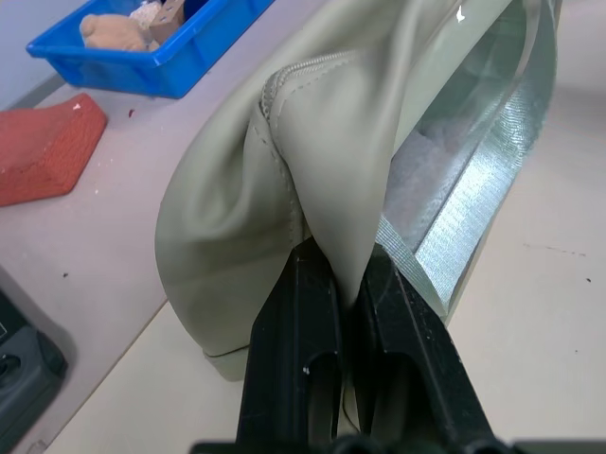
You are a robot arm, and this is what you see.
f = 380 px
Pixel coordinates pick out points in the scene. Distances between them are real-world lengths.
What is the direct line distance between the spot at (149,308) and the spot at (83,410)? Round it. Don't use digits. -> Seven centimetres.
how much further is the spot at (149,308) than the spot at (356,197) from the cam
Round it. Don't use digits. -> Nineteen centimetres.
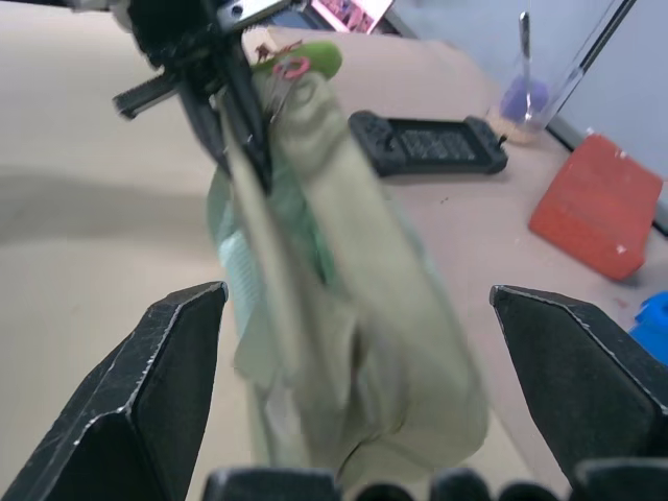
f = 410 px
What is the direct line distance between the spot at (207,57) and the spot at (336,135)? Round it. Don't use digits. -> Eight centimetres.
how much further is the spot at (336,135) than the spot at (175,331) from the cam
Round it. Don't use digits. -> Fourteen centimetres.
